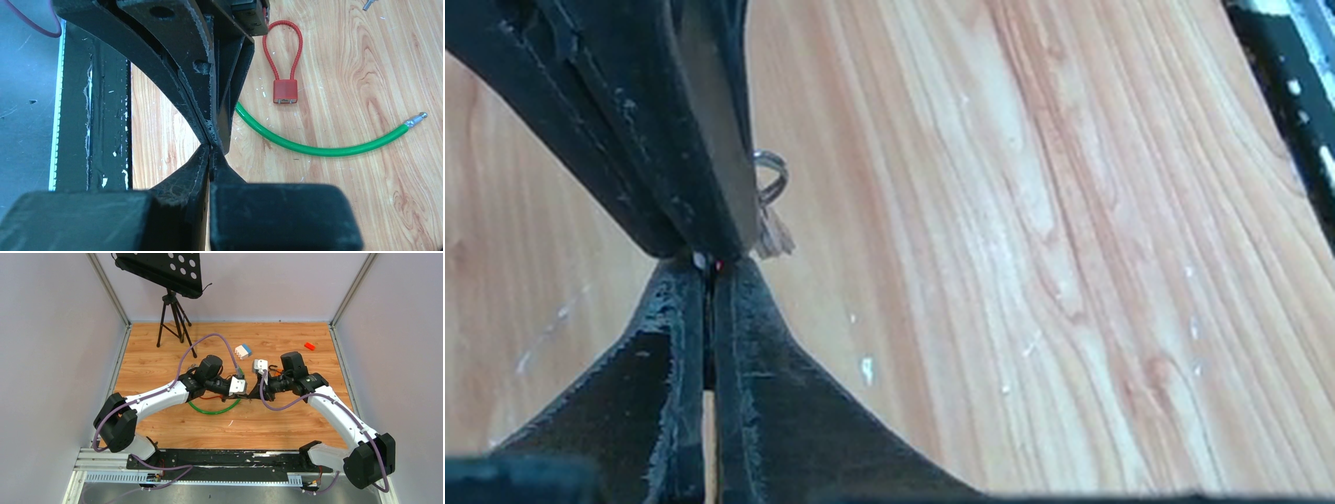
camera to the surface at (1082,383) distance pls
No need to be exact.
306 mm

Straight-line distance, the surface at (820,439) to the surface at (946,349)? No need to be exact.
227 mm

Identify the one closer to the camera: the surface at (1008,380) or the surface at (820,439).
The surface at (820,439)

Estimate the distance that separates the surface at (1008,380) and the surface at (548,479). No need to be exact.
278 mm

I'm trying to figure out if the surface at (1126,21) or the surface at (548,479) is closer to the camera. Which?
The surface at (548,479)

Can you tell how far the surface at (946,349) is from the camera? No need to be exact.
310 mm

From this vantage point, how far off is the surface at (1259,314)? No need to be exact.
309 mm

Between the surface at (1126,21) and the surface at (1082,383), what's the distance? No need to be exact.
116 mm

